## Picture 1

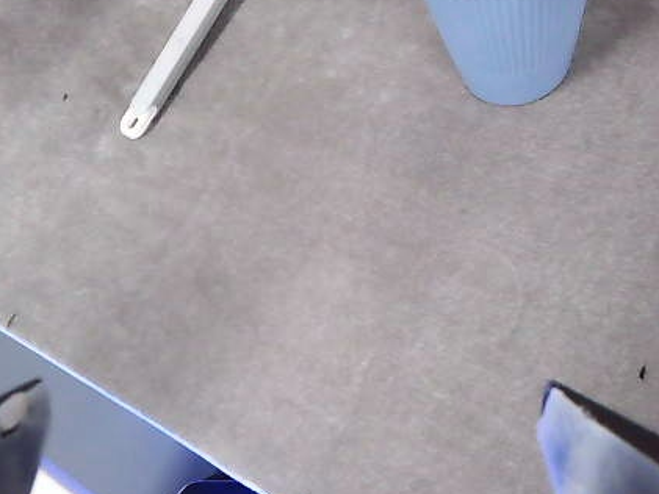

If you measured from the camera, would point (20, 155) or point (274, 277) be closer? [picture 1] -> point (274, 277)
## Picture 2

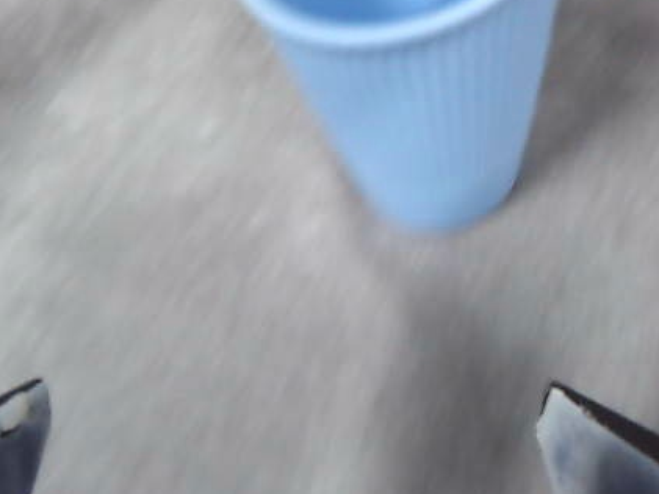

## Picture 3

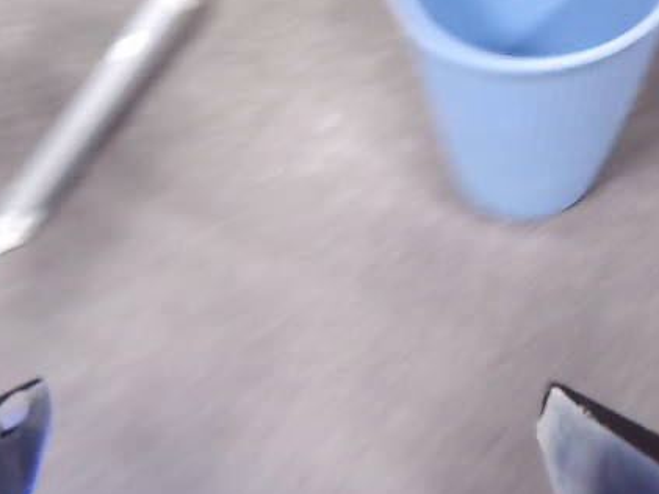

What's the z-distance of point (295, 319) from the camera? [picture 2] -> roughly 24.4 centimetres
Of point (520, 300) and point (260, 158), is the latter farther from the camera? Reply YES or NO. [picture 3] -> YES
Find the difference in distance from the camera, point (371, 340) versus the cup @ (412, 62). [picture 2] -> roughly 7.6 centimetres
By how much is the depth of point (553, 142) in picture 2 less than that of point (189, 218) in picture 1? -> 16.0 centimetres
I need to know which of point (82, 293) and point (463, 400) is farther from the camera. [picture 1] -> point (82, 293)
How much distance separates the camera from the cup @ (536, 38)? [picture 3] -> roughly 26.8 centimetres
